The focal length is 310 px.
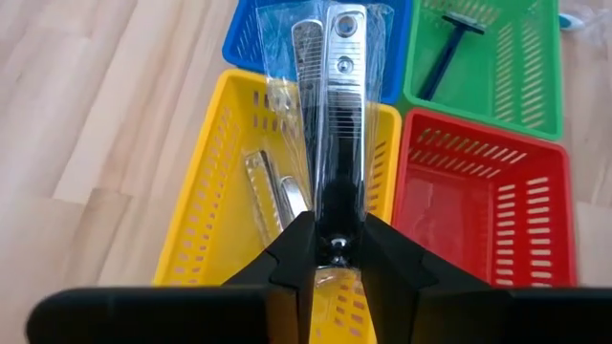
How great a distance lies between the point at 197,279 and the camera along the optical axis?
189mm

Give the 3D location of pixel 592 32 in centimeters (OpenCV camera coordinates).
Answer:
(29.1, -14.7, 31.5)

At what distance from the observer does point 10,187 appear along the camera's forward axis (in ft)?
0.646

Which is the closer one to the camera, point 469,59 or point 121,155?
point 121,155

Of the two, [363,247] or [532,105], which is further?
[532,105]

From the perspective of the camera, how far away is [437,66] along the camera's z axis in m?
0.266

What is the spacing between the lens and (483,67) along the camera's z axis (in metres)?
0.278

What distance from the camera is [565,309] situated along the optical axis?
34 mm

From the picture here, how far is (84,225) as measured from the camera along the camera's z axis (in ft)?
0.649

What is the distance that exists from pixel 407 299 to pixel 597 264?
280 mm

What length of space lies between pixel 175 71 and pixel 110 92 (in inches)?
1.92

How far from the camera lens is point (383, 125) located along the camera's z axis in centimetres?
19.7

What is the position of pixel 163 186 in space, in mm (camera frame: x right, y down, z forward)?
(-101, 8, 213)

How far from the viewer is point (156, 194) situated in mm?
211

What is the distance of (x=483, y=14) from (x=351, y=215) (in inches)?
11.18

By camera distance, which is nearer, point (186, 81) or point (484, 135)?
point (484, 135)

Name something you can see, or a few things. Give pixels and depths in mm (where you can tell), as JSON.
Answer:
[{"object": "yellow basket", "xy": [191, 220], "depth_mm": 168}, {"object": "clear packet", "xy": [334, 105]}]

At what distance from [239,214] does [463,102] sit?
0.208 meters
